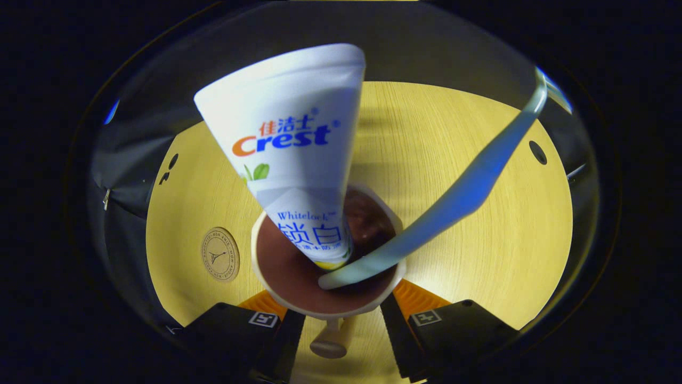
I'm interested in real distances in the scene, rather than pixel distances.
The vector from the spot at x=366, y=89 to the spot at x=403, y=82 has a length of 7 cm.
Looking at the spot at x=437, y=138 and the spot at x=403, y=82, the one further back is the spot at x=403, y=82.
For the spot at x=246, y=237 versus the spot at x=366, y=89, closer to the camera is the spot at x=246, y=237.
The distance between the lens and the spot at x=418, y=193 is 17 cm.
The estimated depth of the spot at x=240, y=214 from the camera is 20 cm.
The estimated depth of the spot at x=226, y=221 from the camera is 20 cm.
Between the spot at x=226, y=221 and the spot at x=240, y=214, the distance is 3 cm.
